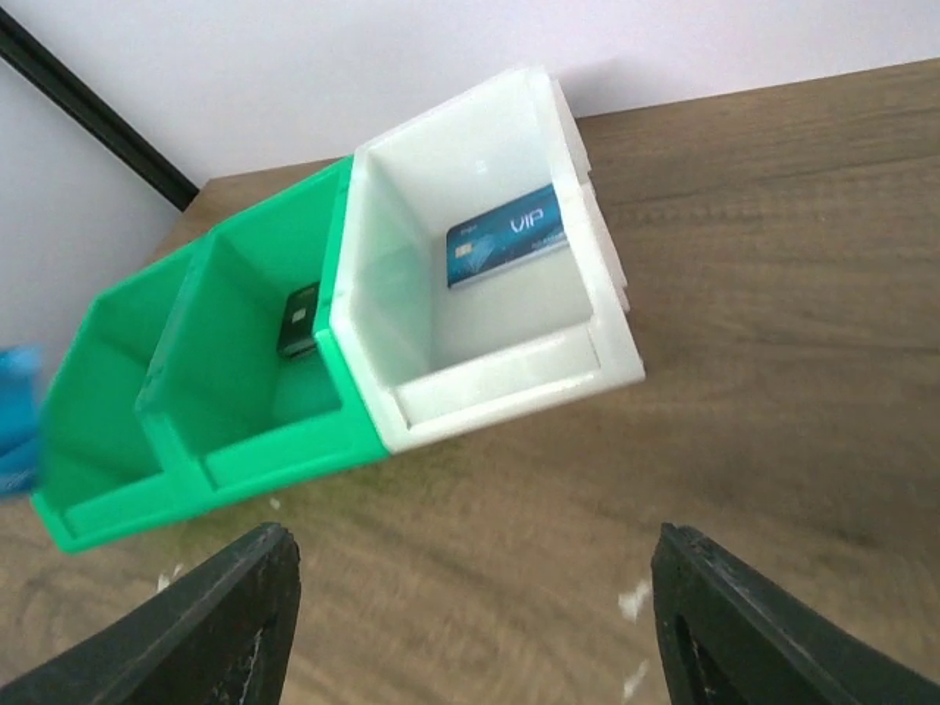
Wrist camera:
> Moving left or right — which one takes the gripper toward the white bin near (517,363)?
Right
> For the blue VIP card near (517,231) to reach the white bin near (517,363), which vertical direction in the image does it need to move?
Down
> In this photo, is the blue VIP card on the left or the right side of the gripper?
Right
